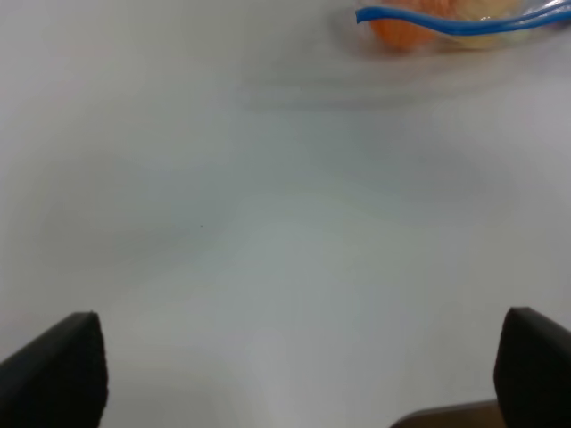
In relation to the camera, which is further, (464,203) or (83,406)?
(464,203)

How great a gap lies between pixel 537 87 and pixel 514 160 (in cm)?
10.3

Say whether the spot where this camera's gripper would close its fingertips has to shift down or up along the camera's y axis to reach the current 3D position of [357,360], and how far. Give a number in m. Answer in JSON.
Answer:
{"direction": "down", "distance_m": 0.072}

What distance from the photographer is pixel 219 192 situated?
1.524ft

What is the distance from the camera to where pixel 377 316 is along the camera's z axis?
0.406 meters

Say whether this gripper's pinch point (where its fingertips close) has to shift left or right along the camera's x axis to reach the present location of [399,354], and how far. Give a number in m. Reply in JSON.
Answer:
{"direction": "right", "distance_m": 0.075}

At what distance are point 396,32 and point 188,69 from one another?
0.208 m

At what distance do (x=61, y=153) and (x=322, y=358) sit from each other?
291 mm

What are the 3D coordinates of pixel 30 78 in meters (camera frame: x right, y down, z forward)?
(-0.253, -0.135, 0.532)

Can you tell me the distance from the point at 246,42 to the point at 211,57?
0.134 feet

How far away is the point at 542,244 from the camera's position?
44.6cm

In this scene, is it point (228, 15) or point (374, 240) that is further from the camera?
point (228, 15)

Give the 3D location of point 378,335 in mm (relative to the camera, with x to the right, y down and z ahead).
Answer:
(65, 87, 398)

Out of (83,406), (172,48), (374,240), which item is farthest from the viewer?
(172,48)

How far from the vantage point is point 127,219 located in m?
0.446

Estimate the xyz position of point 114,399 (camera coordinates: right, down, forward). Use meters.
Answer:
(-0.118, 0.122, 0.367)

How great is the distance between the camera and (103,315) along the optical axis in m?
0.400

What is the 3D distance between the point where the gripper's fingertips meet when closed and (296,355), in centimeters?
27.3

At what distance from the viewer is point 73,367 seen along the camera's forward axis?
10.7cm

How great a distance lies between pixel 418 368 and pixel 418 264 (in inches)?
3.33

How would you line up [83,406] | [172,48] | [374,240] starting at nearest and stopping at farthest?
[83,406]
[374,240]
[172,48]

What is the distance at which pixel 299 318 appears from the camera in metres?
0.403

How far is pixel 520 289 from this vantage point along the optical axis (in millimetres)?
423

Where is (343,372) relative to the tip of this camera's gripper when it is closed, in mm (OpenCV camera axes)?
(34, 79, 258)

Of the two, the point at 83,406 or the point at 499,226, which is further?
the point at 499,226

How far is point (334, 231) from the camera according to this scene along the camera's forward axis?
446 mm

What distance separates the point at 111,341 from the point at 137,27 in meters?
0.347
